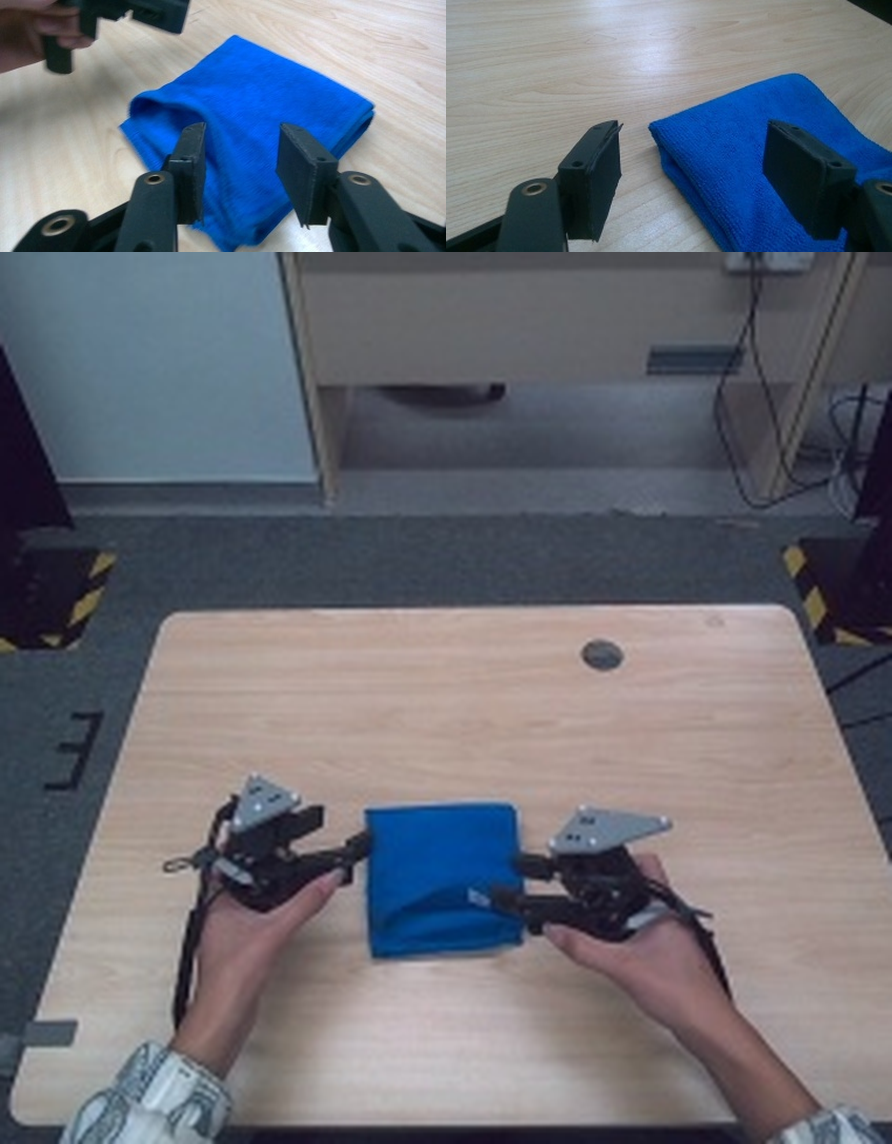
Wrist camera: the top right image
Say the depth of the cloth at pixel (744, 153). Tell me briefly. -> It's roughly 0.162 meters from the lens.
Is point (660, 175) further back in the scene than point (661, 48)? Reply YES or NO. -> NO.
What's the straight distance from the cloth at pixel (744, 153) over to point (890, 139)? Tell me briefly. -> My estimate is 0.176 meters.
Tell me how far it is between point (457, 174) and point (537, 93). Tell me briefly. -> Roughly 0.072 meters.
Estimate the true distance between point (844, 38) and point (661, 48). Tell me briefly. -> They're about 0.290 meters apart.
